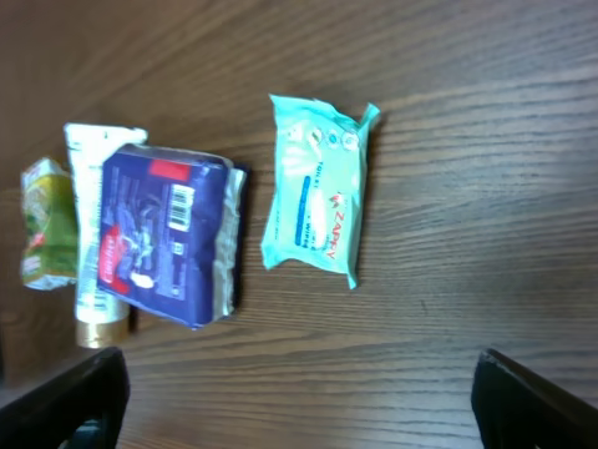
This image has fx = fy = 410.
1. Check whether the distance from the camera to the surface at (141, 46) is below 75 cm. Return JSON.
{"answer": true}
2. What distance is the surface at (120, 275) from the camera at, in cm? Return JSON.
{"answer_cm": 33.7}
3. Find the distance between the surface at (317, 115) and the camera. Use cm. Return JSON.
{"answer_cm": 27.2}
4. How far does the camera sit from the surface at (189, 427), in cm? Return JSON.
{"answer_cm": 39.0}
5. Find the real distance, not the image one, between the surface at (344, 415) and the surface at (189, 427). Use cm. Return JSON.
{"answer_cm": 16.9}
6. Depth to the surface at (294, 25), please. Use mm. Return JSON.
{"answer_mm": 305}
